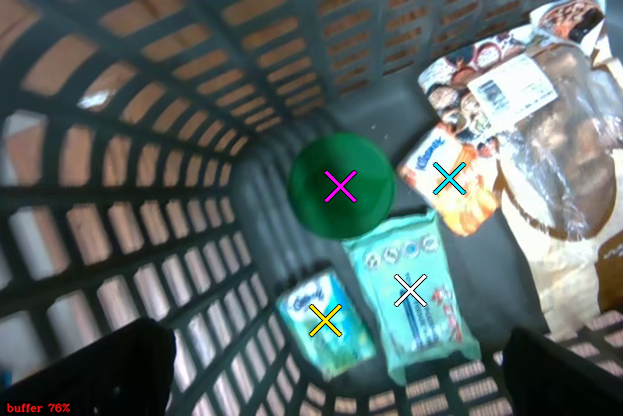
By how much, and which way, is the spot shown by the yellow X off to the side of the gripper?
Left by 7mm.

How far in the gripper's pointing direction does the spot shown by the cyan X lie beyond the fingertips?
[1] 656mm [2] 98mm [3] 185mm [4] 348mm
[3]

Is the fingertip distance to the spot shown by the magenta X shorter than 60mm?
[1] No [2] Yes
[1]

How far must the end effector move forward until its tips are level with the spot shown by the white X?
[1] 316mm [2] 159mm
[2]

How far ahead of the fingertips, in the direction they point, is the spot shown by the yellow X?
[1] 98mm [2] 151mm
[2]

